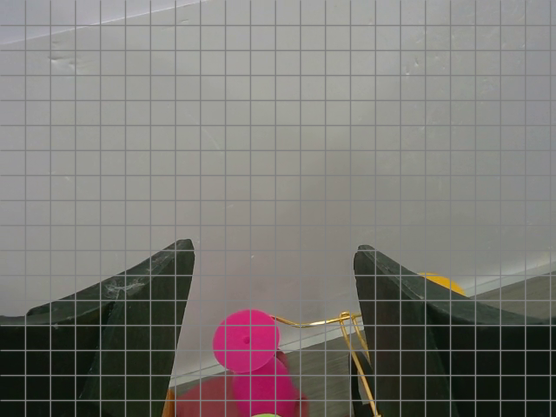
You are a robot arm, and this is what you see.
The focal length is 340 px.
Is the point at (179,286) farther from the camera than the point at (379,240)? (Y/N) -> N
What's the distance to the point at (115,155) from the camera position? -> 41.1 cm
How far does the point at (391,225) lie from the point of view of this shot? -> 56.2 cm
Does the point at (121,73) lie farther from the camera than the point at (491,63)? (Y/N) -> N
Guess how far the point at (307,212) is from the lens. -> 51.5 cm
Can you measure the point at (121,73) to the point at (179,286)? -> 32.5 cm
